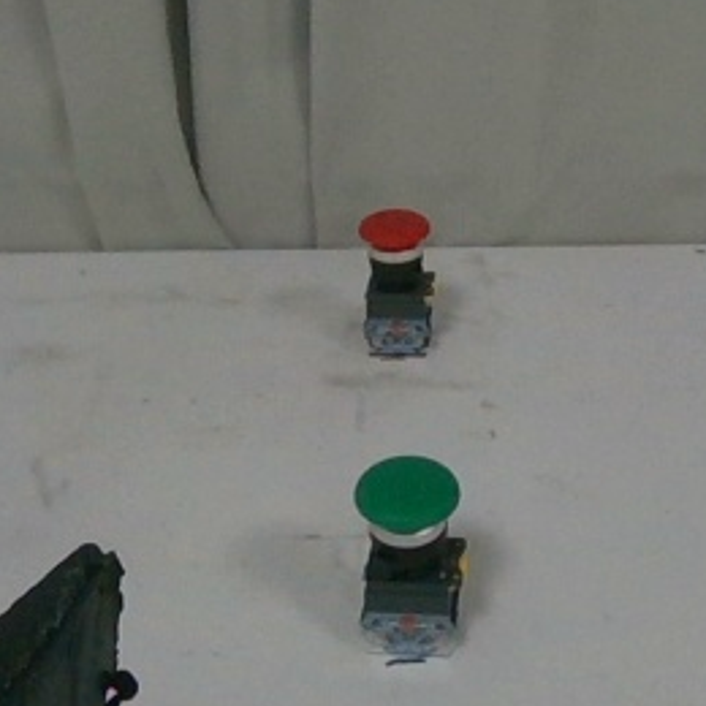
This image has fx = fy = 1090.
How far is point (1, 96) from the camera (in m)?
0.635
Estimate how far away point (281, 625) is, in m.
0.433
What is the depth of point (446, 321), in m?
0.631
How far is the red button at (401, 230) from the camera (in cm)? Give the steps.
Real span: about 3.7 cm
Edges: (359, 230), (430, 230)
Span in the image = 430 - 359 = 71 px
Depth = focal length * real span / span in the image = 1090 * 3.7 / 71 = 56.8 cm
